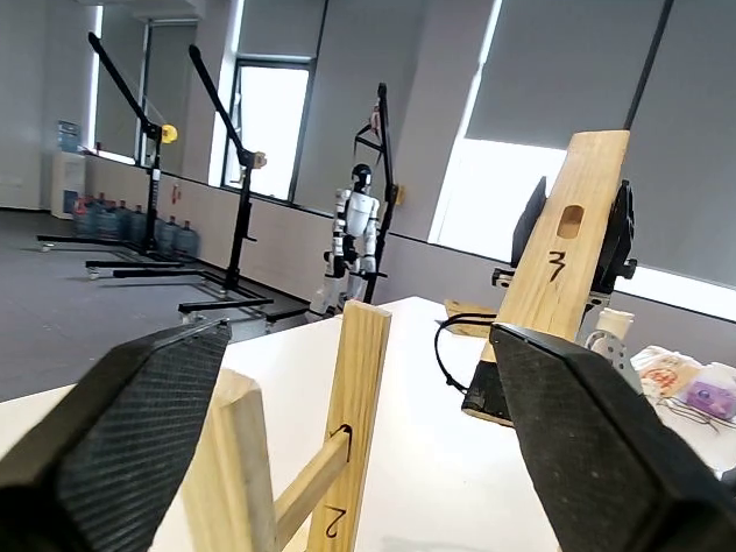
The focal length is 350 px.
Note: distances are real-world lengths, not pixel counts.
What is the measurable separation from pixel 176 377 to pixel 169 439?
16 millimetres

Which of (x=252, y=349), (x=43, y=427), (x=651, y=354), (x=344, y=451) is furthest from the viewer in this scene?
(x=651, y=354)

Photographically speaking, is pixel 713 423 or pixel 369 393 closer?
pixel 369 393

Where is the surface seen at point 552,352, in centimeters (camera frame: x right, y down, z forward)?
(3.8, 1.6, 7.1)

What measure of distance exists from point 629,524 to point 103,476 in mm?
108

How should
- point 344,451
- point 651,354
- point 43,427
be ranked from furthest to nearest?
point 651,354 > point 344,451 > point 43,427

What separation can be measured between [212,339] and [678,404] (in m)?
1.178

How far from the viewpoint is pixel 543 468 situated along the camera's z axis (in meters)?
0.074

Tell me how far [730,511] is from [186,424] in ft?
0.357

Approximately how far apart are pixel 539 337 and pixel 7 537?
4.66 inches

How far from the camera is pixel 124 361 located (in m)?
0.072

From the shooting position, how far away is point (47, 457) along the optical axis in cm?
6.5

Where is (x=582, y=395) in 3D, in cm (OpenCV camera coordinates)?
(3.9, 2.2, 6.3)

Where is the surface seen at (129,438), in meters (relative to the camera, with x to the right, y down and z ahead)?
(-0.049, 0.034, 0.071)

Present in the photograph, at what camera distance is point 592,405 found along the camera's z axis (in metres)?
0.061

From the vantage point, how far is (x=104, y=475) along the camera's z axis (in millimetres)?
69

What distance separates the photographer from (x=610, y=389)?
6.2 cm

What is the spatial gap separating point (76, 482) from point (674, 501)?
114 millimetres

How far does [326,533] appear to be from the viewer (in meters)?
0.214

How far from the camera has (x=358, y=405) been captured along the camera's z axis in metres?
0.219

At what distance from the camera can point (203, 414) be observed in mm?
79

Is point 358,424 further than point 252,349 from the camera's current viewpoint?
No

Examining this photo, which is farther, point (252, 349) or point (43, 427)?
point (252, 349)
